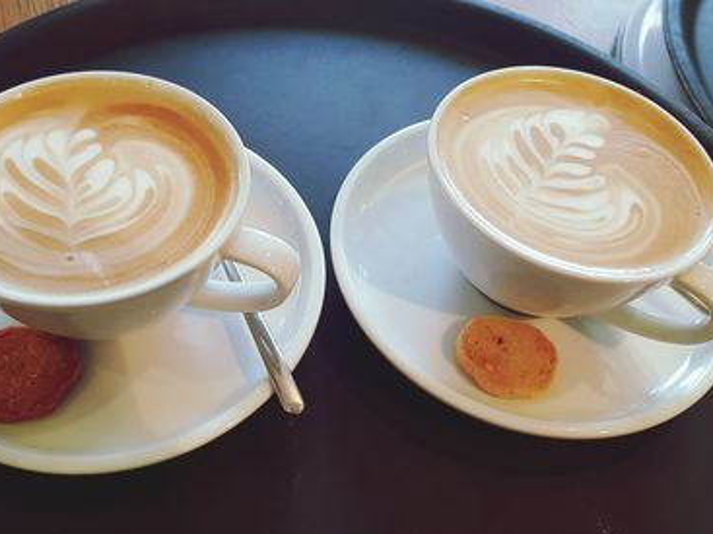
distance the metallic object at (271, 354) to the red-brown cookie at (22, 373):
8.1 centimeters
range to the white coffee cup at (146, 282):
33.6 centimeters
the white saucer at (119, 373) camera depth:
37.8 centimeters
